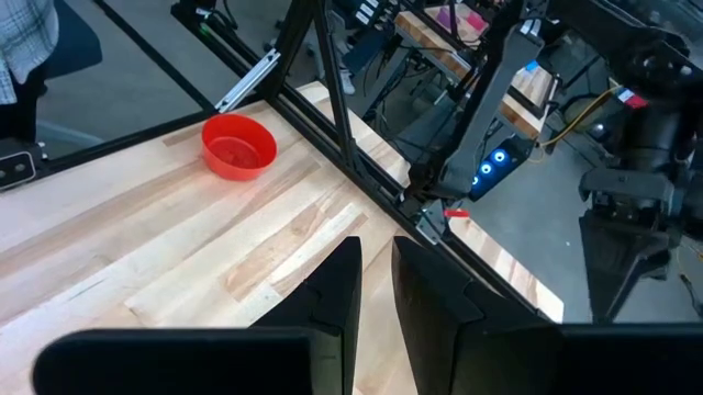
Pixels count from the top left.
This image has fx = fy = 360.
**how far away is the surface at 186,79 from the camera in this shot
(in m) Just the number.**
1.88

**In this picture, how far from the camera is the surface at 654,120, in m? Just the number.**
0.32

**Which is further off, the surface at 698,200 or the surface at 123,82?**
surface at 123,82

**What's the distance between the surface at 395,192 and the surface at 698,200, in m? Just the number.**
0.47

